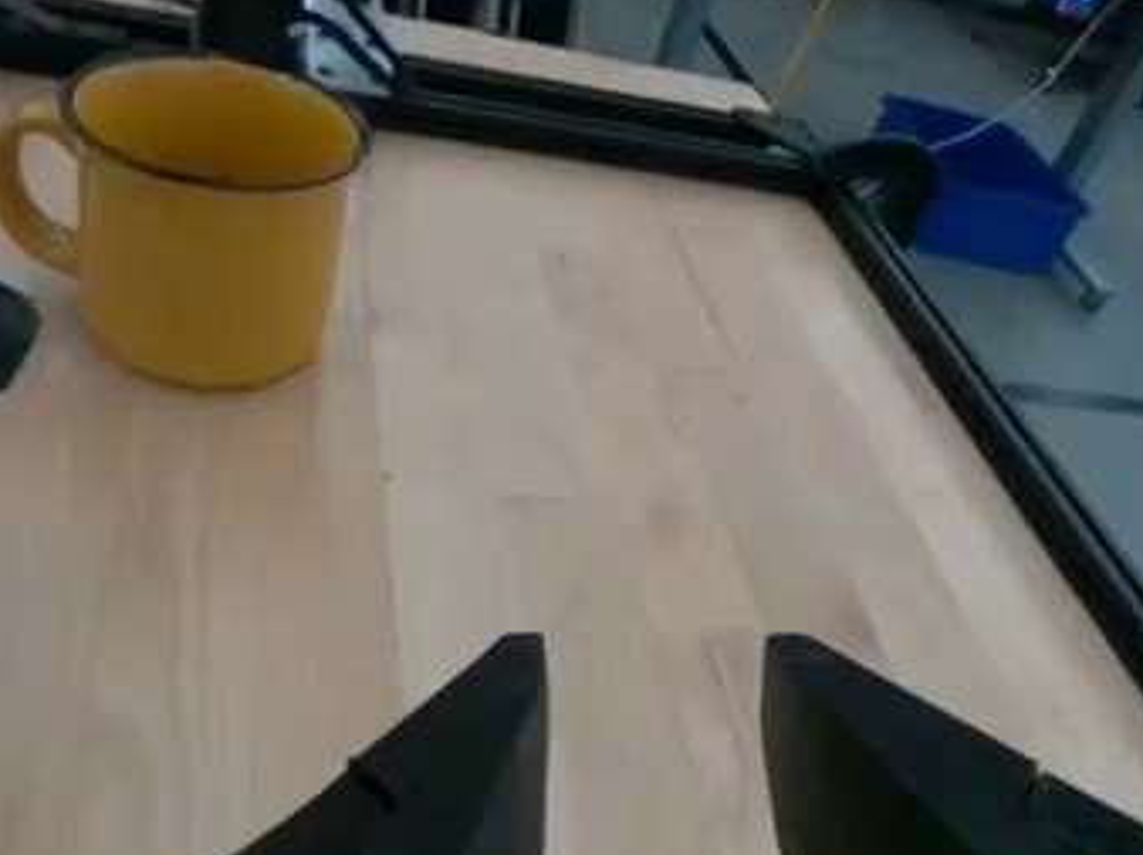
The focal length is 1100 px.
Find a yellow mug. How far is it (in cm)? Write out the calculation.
Pixel: (211, 143)
Edges: (126, 364), (199, 58)
Apparent size = √((199 - 126)² + (364 - 58)²) = 315 px
Physical size ≈ 12.8 cm
Distance = focal length × physical size / apparent size = 1100 × 12.8 / 315 = 44.7 cm
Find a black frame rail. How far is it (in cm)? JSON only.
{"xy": [475, 106], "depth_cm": 65.3}
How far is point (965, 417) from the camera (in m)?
0.56
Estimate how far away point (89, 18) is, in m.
0.64
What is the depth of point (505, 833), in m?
0.07
